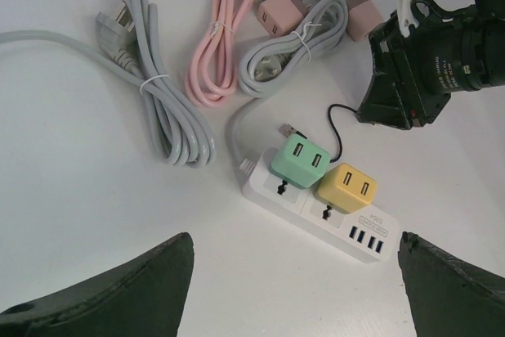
In terms of distance to the camera, between the green plug at <301, 159> and the white power strip at <363, 232> the larger belongs to the white power strip.
The width of the green plug at <301, 159> is 4.2 cm.
The z-distance from the camera to the yellow plug at <346, 191> is 29.7 cm.
